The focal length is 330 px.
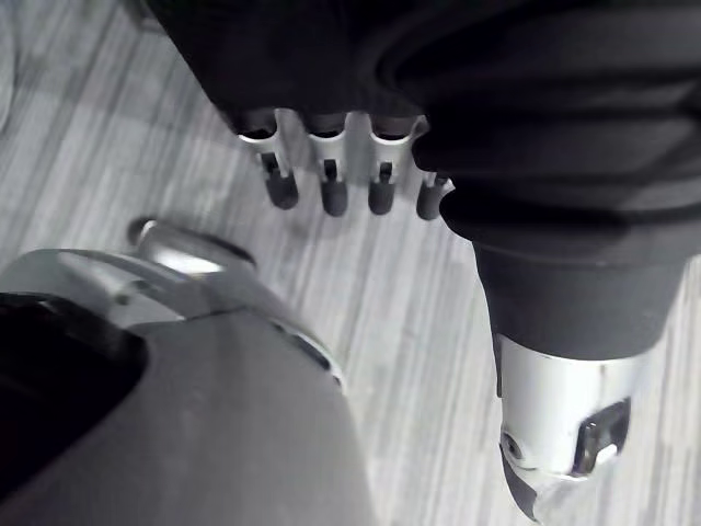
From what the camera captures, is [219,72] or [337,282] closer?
[219,72]

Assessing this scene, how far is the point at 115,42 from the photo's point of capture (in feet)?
1.77

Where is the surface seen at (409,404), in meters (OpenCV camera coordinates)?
(0.086, 0.231, 0.582)

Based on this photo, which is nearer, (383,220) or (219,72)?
(219,72)

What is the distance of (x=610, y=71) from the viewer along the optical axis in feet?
0.14

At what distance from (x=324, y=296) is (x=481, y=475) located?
0.43m

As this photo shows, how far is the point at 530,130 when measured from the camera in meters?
0.05

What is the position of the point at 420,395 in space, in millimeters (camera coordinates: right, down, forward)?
(106, 215, 586)

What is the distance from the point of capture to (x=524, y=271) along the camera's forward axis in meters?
0.07

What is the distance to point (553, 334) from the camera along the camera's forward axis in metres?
0.07

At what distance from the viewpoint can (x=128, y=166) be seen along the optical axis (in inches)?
20.95

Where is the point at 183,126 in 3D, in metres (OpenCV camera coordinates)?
(-0.299, -0.250, 0.551)

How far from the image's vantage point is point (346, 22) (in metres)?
0.05

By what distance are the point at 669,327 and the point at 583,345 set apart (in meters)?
0.88

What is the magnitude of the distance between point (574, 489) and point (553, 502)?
0.043 ft

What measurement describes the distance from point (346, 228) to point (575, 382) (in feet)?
1.73

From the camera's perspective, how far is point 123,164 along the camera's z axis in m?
0.53

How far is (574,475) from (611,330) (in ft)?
0.34

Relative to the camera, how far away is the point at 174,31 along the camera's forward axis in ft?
0.21
